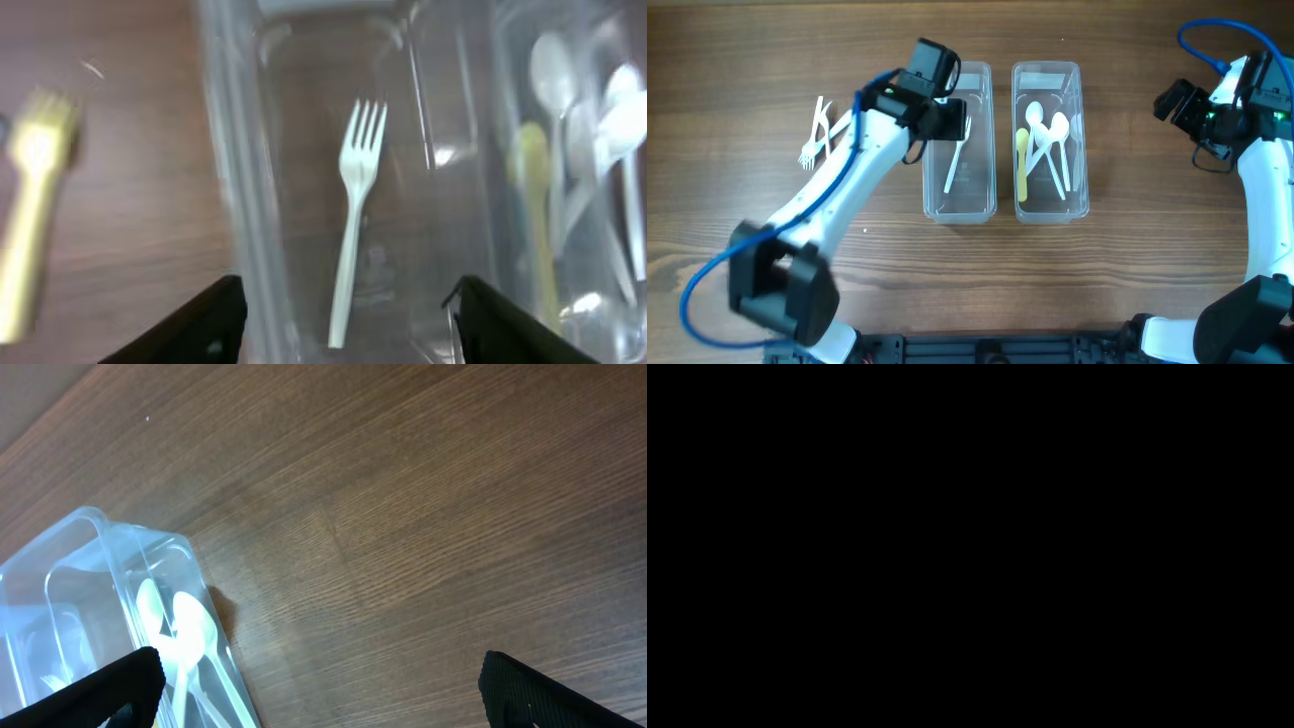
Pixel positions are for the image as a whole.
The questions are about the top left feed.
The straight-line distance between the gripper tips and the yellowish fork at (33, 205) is 9.4 inches.
